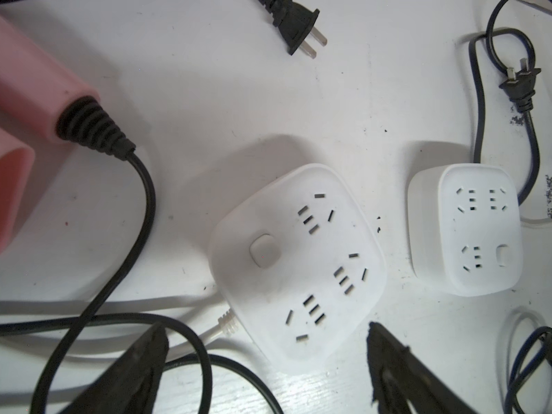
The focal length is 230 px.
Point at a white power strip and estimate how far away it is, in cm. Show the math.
Location: (297, 256)
Edge pixels: (254, 194), (347, 337)
Apparent size = √((347 − 254)² + (337 − 194)²) = 171 px
True size ≈ 9.8 cm
Depth = focal length × true size ÷ apparent size = 230 × 9.8 ÷ 171 = 13.2 cm
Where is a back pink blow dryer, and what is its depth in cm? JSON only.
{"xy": [65, 101], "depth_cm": 10.6}
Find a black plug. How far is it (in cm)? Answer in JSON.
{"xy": [295, 19], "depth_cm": 15.9}
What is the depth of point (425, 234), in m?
0.181
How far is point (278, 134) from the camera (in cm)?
16.8
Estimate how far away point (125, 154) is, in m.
0.120
